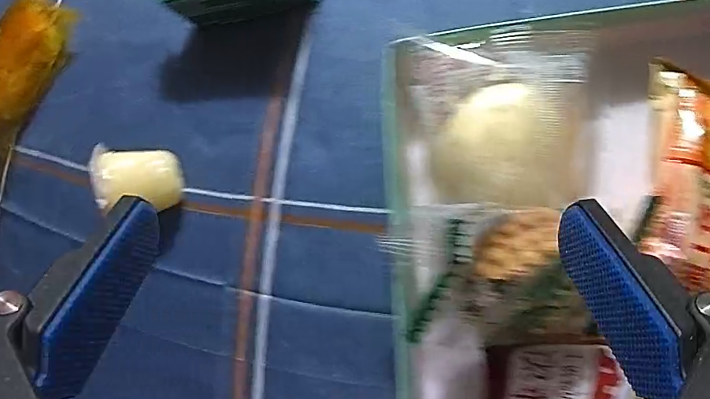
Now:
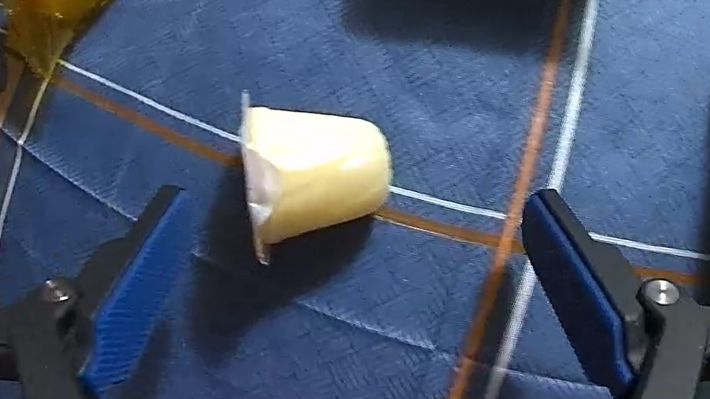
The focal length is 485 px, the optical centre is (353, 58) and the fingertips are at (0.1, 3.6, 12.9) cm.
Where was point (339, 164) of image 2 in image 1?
[152, 179]
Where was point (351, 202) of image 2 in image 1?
[159, 200]
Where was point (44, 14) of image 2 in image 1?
out of view
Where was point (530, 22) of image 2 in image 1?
[262, 73]
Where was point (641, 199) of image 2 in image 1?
[340, 176]
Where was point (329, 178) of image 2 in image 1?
[147, 188]
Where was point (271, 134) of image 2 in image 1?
[116, 168]
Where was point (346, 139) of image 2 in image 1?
[156, 163]
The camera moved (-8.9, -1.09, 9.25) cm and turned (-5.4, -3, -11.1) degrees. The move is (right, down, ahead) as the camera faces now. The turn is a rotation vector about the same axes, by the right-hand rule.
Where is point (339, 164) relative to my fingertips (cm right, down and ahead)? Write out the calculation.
Match in image 1: (152, 179)
Lens distortion: too large to triangulate
Estimated depth ~ 11.7 cm
Right of the camera = (x - centre x) * depth / focal length = (339 - 353) * 11.7 / 485 = -0.3 cm
Down from the camera = (y - centre y) * depth / focal length = (164 - 58) * 11.7 / 485 = 2.6 cm
Offset = (right, down, depth) - fingertips = (-0.3, 2.6, 11.7) - (0.1, 3.6, 12.9) = (-0.4, -1.0, -1.2) cm
Is that point where the fingertips would close? maybe
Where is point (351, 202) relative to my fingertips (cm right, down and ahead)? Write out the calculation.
Match in image 1: (159, 200)
Lens distortion: too large to triangulate
Estimated depth ~ 12.0 cm
Right of the camera = (x - centre x) * depth / focal length = (351 - 353) * 12.0 / 485 = 0.0 cm
Down from the camera = (y - centre y) * depth / focal length = (202 - 58) * 12.0 / 485 = 3.6 cm
Offset = (right, down, depth) - fingertips = (0.0, 3.6, 12.0) - (0.1, 3.6, 12.9) = (-0.1, 0.0, -0.9) cm
Is that point where the fingertips would close? yes
